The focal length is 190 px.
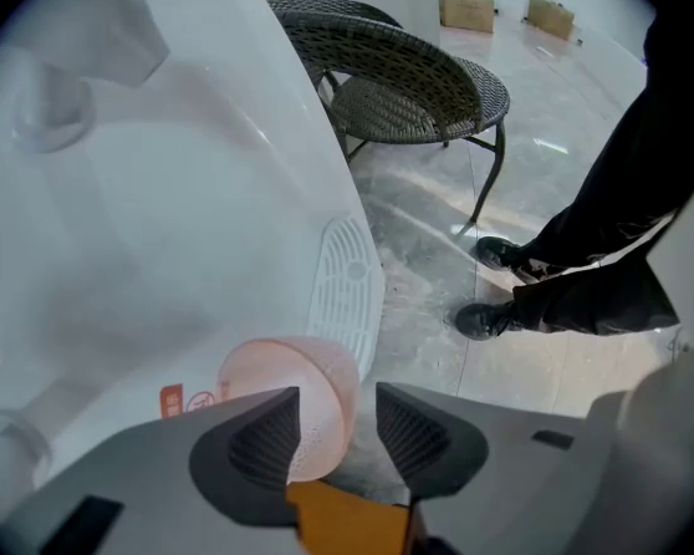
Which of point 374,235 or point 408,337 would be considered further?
point 374,235

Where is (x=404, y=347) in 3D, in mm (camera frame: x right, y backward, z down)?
(191, -575, 228)

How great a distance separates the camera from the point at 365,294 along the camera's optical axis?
7.34 inches

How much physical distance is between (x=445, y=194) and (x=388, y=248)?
0.312 metres

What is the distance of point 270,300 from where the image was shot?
125mm

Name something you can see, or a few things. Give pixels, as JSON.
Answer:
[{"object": "translucent pink cup", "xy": [299, 398]}, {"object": "white water dispenser", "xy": [167, 224]}]

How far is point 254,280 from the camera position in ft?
0.360

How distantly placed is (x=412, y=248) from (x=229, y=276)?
631 mm

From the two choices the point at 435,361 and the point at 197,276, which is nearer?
the point at 197,276

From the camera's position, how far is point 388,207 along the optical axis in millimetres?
697

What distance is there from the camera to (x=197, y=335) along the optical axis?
0.237 ft

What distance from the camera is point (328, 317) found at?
7.27 inches

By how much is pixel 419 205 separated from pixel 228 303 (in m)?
0.724

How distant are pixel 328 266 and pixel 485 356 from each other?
61.5cm

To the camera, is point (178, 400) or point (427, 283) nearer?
point (178, 400)

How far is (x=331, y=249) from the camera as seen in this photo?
0.629 ft

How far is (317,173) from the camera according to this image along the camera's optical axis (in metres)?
0.139

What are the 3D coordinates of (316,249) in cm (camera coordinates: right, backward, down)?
(-2.9, -18.0, -2.7)
